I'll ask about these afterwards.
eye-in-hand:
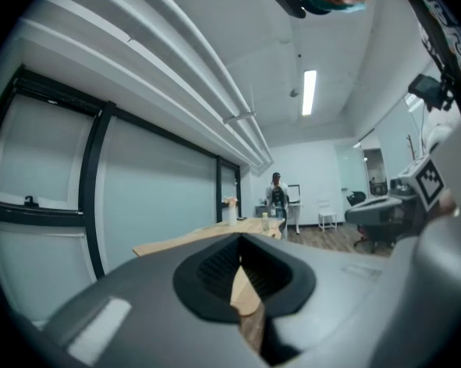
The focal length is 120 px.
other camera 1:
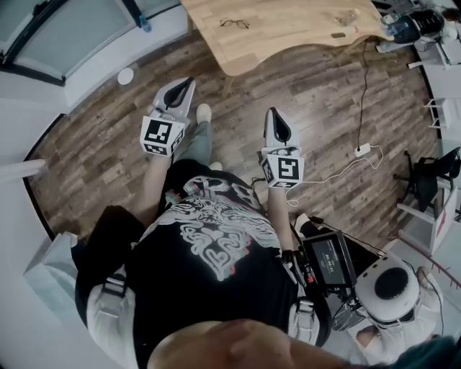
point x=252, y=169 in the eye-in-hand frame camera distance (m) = 3.26
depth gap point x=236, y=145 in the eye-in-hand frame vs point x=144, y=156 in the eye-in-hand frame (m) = 1.21
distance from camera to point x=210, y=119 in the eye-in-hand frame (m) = 1.40
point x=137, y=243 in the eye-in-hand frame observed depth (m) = 0.92
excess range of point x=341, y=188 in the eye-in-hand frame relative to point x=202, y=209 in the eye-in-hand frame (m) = 0.78
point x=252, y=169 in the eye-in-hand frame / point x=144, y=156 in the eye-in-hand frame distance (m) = 2.69
